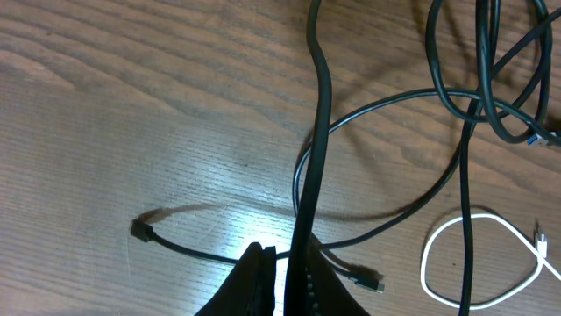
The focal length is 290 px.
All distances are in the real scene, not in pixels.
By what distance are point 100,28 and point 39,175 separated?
0.122 m

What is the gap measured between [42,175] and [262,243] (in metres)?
0.179

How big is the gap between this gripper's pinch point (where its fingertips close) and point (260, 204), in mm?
129

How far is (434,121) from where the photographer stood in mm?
207

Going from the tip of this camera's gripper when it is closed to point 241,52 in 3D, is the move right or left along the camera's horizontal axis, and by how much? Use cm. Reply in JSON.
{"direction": "left", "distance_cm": 2.7}

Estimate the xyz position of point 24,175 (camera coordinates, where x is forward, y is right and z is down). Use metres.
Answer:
(0.217, -0.199, 0.013)

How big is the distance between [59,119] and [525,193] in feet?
1.179

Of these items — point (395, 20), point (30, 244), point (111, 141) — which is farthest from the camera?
point (30, 244)

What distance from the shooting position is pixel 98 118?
8.12 inches

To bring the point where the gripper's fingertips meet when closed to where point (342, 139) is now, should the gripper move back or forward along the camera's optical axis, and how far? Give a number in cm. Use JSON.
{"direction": "forward", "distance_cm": 11.5}

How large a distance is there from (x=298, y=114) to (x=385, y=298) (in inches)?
6.97

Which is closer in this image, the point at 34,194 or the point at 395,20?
the point at 395,20

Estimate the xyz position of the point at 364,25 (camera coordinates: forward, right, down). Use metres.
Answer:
(0.191, 0.055, -0.090)

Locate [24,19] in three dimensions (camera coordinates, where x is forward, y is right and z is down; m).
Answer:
(0.189, -0.173, -0.093)

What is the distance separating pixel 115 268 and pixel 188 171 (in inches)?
4.33

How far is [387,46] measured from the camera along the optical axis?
0.194m

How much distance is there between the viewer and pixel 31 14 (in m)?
0.189

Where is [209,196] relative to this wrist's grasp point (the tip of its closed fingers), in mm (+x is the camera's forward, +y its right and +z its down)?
(126, -56, -4)

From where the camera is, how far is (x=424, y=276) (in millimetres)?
240

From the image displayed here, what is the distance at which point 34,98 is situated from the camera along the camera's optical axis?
202mm

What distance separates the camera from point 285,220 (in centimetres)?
22.7

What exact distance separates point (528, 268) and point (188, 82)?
0.313 metres

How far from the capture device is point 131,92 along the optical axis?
7.93 inches

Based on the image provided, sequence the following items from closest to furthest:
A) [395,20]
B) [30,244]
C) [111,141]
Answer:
[395,20] → [111,141] → [30,244]

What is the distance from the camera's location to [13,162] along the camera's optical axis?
0.215m

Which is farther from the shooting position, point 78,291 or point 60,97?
point 78,291

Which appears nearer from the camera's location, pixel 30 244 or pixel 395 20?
pixel 395 20
